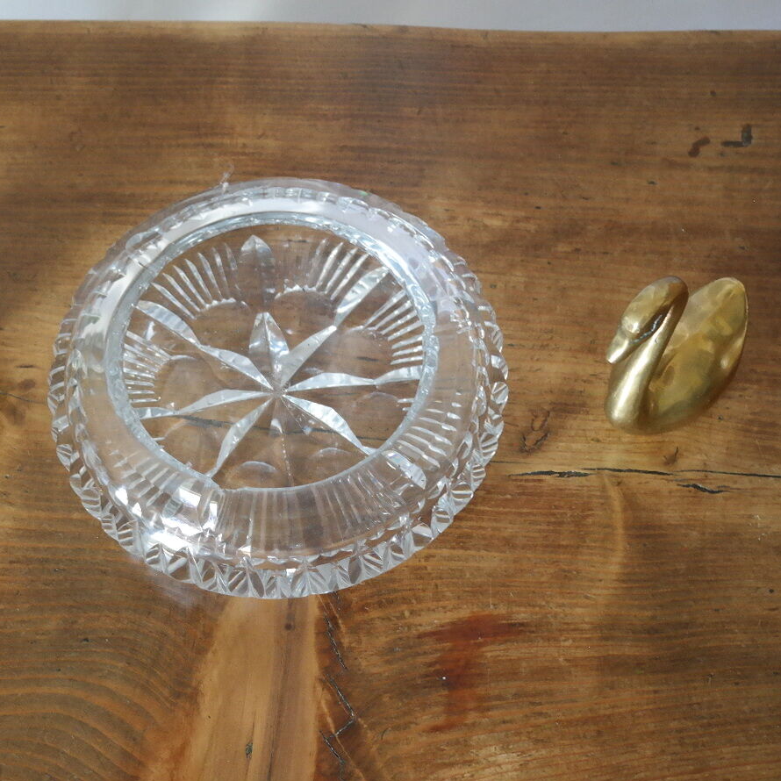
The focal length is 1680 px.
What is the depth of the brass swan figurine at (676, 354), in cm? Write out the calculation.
Endpoints: (668, 276), (668, 430)
Physical size ≈ 6.8 cm
Size in pixels = 430 - 276 = 154 px
Distance from the camera = focal length × physical size / size in pixels = 1680 × 6.8 / 154 = 74.2 cm
